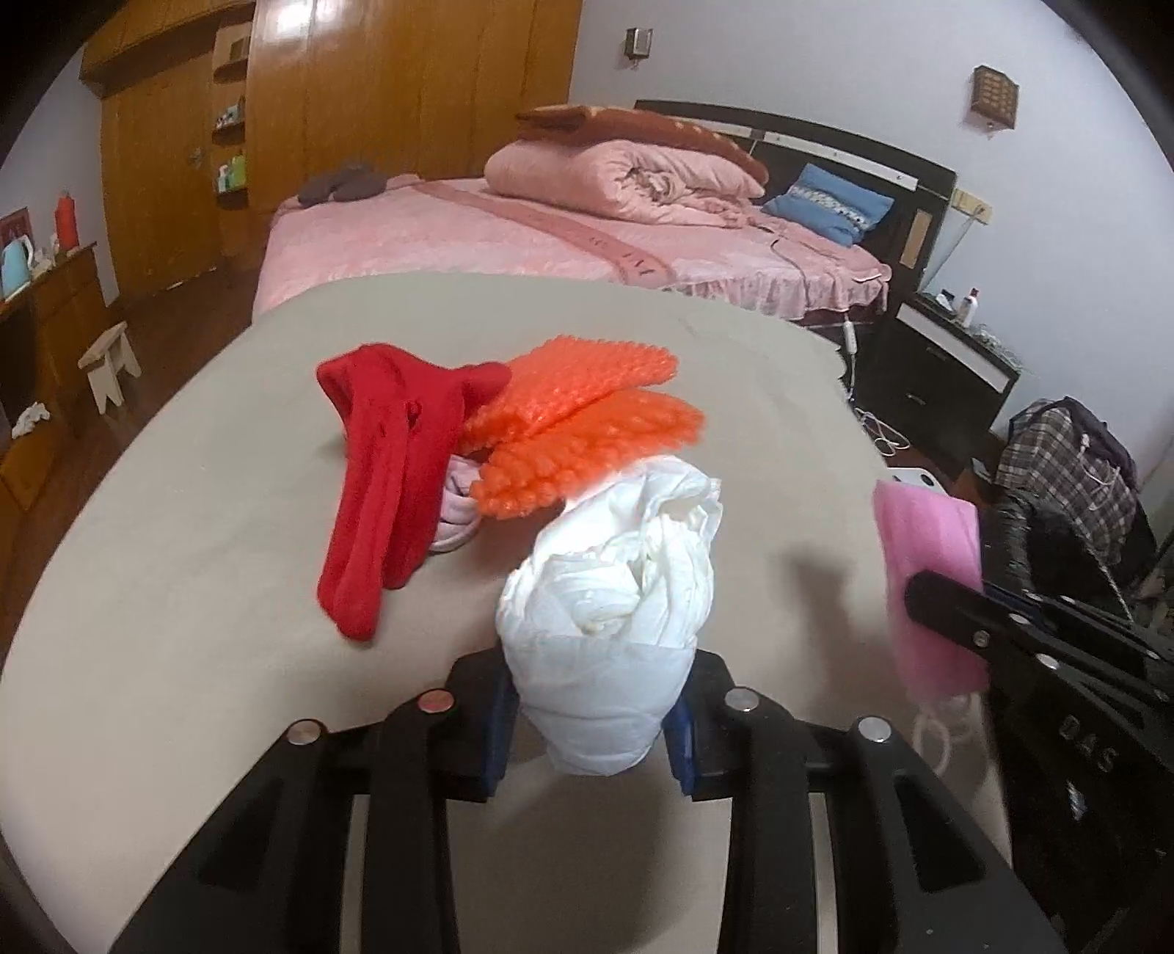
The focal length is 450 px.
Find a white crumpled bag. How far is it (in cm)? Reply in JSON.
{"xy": [615, 623], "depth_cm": 8.8}
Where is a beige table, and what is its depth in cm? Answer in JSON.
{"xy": [221, 587], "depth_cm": 14.9}
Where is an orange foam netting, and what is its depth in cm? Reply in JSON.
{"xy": [587, 432], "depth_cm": 14.4}
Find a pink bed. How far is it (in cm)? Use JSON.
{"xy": [550, 234], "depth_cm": 80.8}
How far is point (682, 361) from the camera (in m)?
0.33
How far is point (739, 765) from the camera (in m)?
0.07
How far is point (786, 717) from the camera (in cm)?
7.2
